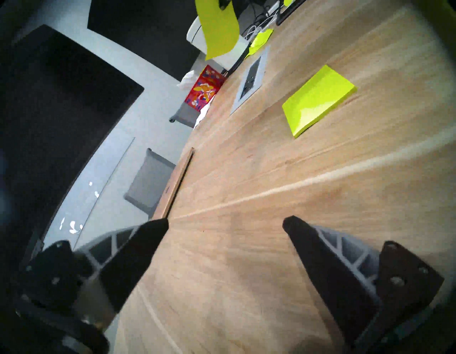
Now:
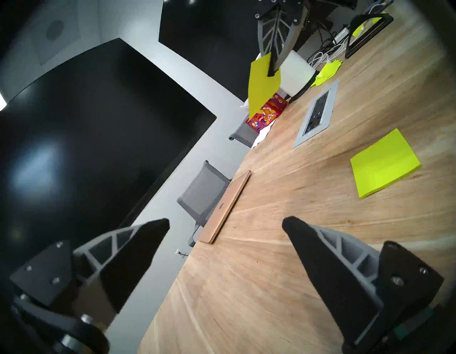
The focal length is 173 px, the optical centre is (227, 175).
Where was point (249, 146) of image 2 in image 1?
[192, 126]
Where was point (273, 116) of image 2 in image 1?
[212, 92]
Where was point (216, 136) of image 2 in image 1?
[156, 121]
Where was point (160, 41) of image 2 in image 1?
[90, 28]
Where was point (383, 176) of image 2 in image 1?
[315, 110]
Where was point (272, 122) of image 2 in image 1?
[212, 98]
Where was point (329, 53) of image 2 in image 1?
[262, 26]
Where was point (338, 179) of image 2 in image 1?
[272, 128]
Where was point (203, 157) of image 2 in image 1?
[145, 146]
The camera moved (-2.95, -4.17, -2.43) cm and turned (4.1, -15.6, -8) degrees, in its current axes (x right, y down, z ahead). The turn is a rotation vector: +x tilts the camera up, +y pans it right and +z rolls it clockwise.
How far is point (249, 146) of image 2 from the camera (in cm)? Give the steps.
In image 1: (192, 126)
Lens distortion: small
Without the rotation = (192, 126) rotated by (-4.1, 15.6, 8) degrees = (246, 139)
Parallax in y = 139 − 146 = -7 px, too small to triangulate
Depth ≈ 112.7 cm
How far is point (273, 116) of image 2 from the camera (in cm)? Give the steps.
In image 1: (212, 92)
Lens distortion: small
Without the rotation = (212, 92) rotated by (-4.1, 15.6, 8) degrees = (270, 107)
Parallax in y = 107 − 116 = -9 px, too small to triangulate
Depth ≈ 93.2 cm
